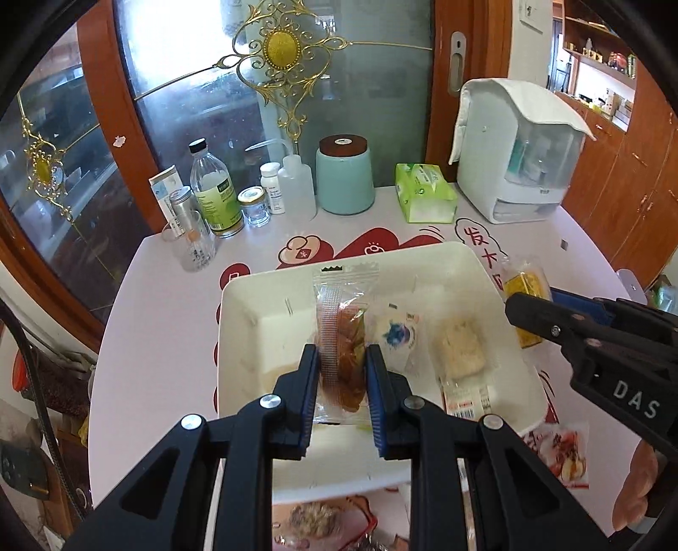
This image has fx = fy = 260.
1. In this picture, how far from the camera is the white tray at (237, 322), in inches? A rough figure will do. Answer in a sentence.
The distance from the camera to the white tray at (237, 322) is 12 inches.
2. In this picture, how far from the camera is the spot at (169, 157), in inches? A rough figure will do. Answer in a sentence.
The distance from the camera to the spot at (169, 157) is 16 inches.
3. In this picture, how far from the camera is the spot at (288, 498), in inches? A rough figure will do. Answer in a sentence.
The distance from the camera to the spot at (288, 498) is 6 inches.
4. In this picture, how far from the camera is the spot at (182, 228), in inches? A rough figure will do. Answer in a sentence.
The distance from the camera to the spot at (182, 228) is 18 inches.
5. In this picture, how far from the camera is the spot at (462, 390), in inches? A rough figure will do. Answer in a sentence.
The distance from the camera to the spot at (462, 390) is 11 inches.
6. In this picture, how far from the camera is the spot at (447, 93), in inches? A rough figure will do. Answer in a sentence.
The distance from the camera to the spot at (447, 93) is 16 inches.
